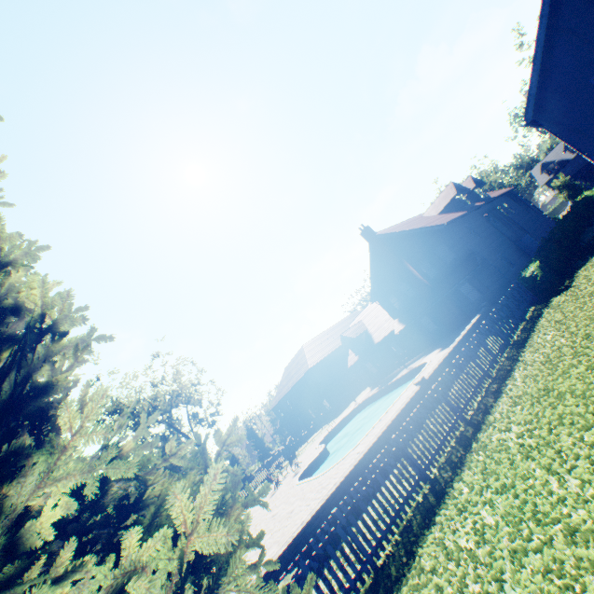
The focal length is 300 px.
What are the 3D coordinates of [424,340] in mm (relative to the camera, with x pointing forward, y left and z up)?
(28640, -12333, -4211)

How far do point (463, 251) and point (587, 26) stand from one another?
13144 millimetres

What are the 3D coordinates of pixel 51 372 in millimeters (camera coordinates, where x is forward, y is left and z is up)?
(3013, 2465, -761)

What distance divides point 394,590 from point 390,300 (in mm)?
28095

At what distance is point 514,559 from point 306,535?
6.08 meters

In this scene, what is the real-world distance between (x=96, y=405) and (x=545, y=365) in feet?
33.5

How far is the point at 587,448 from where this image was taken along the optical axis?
4774mm

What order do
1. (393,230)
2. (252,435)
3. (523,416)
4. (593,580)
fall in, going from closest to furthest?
(593,580), (523,416), (393,230), (252,435)

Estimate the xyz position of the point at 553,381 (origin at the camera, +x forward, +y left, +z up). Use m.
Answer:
(7.18, -6.21, -2.05)

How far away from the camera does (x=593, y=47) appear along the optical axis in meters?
13.1

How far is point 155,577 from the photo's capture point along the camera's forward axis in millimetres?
1580

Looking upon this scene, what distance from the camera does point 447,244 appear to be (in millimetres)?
23966

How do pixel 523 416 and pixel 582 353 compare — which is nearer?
pixel 523 416

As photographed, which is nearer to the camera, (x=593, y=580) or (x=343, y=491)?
(x=593, y=580)

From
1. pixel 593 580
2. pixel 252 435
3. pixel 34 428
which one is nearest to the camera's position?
pixel 34 428

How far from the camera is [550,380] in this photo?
7.22 meters

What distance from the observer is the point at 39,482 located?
2047 mm

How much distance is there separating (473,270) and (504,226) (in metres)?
10.0

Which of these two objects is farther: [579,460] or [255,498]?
[579,460]

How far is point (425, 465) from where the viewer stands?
25.0 feet

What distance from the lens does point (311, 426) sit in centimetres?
3600

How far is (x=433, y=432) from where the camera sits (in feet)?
27.2

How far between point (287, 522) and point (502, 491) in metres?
10.8
